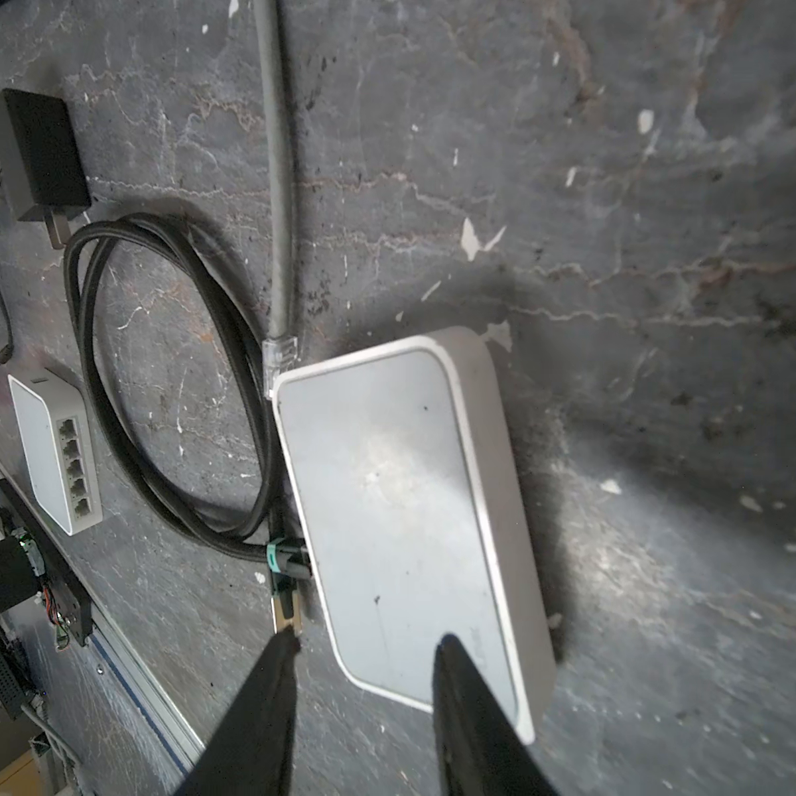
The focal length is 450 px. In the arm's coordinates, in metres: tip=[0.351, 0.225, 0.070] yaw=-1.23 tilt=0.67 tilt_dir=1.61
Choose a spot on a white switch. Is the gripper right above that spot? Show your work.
White switch: pixel (402, 497)
Spot straight below the gripper: (439, 566)
Error right in the picture ≈ -0.012 m
Error up in the picture ≈ 0.016 m
Picture right, in the arm's axes = (cos(yaw), sin(yaw)) = (cos(-1.23), sin(-1.23)) = (0.334, -0.942)
Picture up, in the arm's axes = (-sin(yaw), cos(yaw)) = (0.942, 0.334)
Move = error right × picture right + error up × picture up = -0.012 × (0.334, -0.942) + 0.016 × (0.942, 0.334) = (0.011, 0.017) m
Goal = tip + move = (0.351, 0.225) + (0.011, 0.017) = (0.362, 0.242) m
Distance to move = √(0.011² + 0.017²) = 0.02025 m
Lined up (within 0.02 m)? 0.02025 ≥ 0.02, so no
